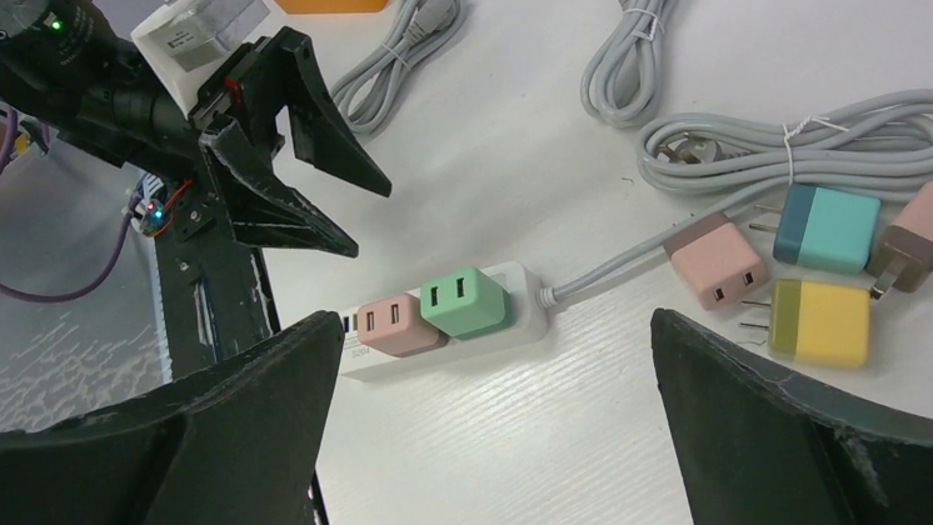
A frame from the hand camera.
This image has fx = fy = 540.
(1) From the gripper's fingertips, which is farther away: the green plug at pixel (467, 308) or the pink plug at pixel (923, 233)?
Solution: The pink plug
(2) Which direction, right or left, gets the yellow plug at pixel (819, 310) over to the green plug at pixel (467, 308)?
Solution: Left
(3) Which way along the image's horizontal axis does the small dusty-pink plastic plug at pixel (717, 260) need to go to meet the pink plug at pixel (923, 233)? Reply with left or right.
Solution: Right
